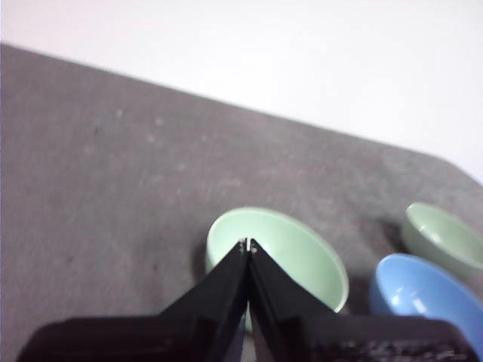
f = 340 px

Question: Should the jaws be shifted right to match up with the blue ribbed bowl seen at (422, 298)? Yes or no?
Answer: yes

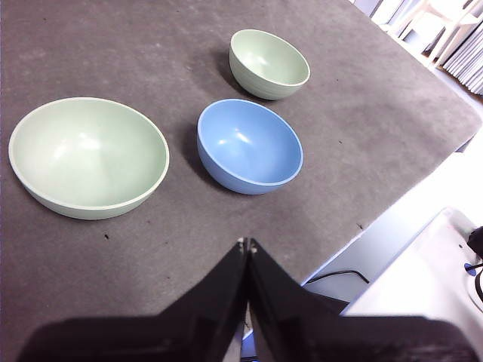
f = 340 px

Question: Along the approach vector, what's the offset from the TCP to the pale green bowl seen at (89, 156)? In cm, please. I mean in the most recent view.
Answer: 24.9 centimetres

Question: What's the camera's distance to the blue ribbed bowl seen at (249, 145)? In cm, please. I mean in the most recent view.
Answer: 47.9 centimetres

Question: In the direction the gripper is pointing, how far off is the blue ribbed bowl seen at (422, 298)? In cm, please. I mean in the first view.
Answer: 22.3 centimetres

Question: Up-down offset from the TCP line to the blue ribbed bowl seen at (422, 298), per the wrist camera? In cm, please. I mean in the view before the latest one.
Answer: down: 20.4 centimetres

